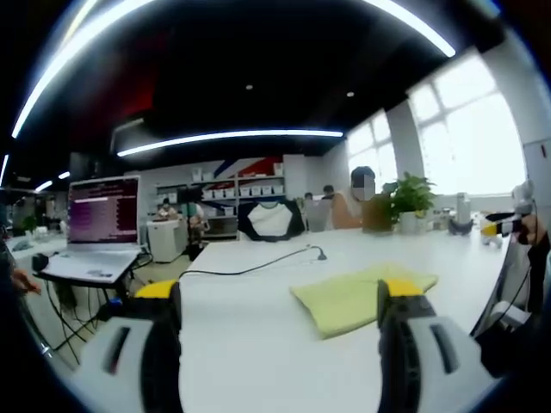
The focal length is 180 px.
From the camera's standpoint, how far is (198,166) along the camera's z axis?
529.6 centimetres

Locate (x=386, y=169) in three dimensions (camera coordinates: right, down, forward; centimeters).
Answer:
(205.9, -67.3, 300.7)

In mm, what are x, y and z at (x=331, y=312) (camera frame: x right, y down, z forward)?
(104, 225, 312)

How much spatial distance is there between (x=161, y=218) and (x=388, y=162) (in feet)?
16.80

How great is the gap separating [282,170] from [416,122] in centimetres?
401.6

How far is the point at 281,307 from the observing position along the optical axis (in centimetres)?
36.0

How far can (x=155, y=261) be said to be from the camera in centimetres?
270.4

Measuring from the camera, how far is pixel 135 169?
15.456 ft

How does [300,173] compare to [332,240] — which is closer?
[332,240]

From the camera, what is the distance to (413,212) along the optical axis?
0.83 m

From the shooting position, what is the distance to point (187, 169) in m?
5.12

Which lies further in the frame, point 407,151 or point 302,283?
point 407,151

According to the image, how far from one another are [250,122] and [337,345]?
381.8 centimetres

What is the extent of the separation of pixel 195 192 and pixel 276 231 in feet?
9.94

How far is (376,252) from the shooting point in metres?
0.66

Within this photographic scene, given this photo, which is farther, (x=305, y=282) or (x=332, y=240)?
(x=332, y=240)

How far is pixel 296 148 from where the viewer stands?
569.1 centimetres
